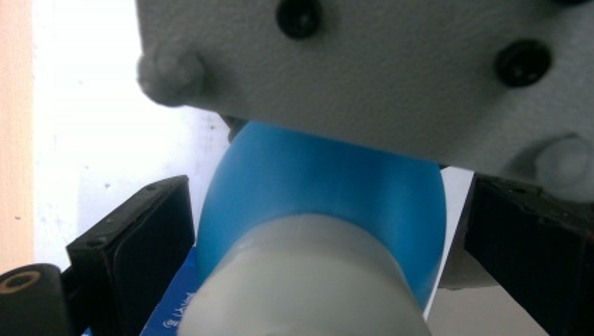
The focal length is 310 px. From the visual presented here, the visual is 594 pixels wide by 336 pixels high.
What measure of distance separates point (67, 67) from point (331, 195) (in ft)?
1.286

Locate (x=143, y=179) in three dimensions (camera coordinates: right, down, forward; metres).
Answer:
(-0.182, 0.014, 0.358)

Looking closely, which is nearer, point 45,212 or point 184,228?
point 184,228

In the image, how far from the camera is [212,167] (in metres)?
0.350

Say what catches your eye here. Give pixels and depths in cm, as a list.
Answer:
- bottle (322,189): 7.1 cm

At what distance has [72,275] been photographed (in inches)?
2.47

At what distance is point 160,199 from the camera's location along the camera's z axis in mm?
83

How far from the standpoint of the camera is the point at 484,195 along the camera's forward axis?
0.278 feet

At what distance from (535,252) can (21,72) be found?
1.581 ft

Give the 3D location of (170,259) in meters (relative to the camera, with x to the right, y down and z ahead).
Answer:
(-0.036, 0.026, 0.087)

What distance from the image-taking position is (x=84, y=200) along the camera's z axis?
36.9 cm

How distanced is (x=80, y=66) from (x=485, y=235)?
0.407 meters

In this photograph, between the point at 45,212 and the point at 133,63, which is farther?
the point at 45,212

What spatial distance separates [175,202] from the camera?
90 mm

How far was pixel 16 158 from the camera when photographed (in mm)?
379

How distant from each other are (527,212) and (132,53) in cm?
37.3

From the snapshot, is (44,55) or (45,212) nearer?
(44,55)

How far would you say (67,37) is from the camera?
1.078 feet
